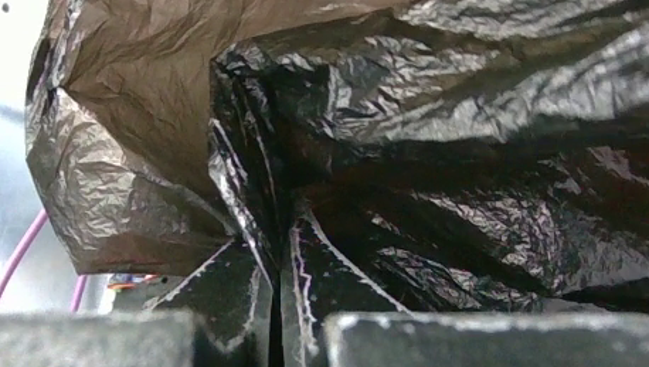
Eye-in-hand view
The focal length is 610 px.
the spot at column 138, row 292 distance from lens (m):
0.55
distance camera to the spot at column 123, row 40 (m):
0.14
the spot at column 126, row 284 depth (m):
0.56
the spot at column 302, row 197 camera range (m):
0.14
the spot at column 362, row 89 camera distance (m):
0.12
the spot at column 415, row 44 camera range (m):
0.12
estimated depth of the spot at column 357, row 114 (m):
0.12
